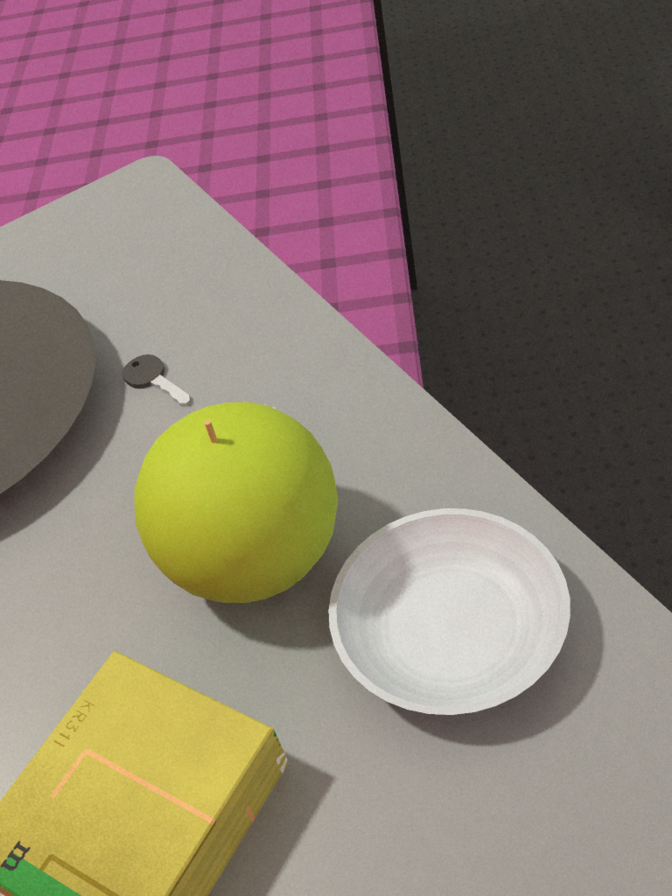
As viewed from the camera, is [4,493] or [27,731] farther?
[4,493]

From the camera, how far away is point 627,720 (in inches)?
14.53

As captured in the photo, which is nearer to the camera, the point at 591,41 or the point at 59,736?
the point at 59,736

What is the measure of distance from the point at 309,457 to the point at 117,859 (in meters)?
0.154

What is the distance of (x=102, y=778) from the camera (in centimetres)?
35.4

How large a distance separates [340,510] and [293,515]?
7.0cm

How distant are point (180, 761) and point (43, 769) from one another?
0.049 meters

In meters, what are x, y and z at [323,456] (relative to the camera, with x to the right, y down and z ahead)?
(-0.005, 0.003, 0.406)

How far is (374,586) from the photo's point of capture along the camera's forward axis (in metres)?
0.413

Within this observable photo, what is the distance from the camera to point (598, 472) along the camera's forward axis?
1.615 metres

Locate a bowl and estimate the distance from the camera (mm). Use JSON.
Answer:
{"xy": [449, 611], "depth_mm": 405}

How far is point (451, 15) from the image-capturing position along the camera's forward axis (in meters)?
2.626

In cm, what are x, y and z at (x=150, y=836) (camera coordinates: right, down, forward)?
(-6.0, 12.6, 33.8)

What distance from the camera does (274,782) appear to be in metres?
0.371

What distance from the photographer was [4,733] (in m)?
0.405

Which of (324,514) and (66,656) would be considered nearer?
(324,514)

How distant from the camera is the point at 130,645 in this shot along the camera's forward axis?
1.386ft

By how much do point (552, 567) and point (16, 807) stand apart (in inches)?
8.21
